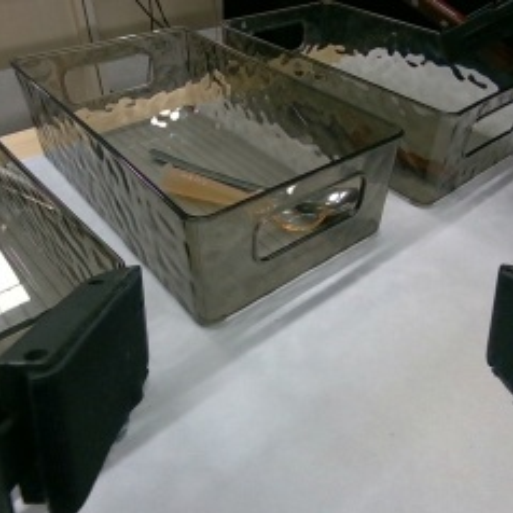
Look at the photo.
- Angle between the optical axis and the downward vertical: 49°
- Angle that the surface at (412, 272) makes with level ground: 0°
